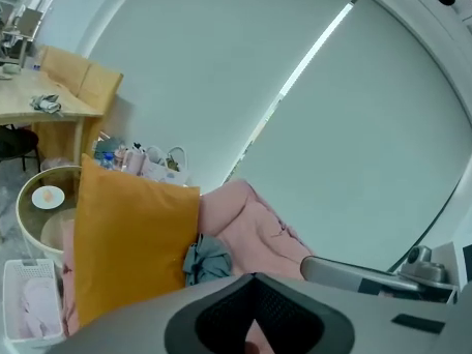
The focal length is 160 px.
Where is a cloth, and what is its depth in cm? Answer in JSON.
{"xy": [207, 262], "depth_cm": 45.6}
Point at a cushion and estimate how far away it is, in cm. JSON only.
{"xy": [128, 239], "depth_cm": 31.2}
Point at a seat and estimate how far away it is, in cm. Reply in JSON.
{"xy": [253, 220], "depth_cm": 59.3}
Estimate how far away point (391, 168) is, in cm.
86.2
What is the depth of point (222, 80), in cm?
79.4
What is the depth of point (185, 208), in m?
0.471
